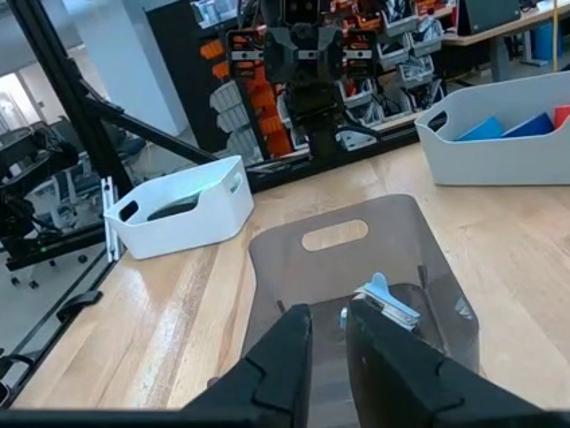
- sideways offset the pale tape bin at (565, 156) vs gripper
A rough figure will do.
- Roughly 0.26 meters to the right for the pale tape bin at (565, 156).
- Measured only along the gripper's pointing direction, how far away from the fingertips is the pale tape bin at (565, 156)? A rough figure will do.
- Approximately 0.33 meters.
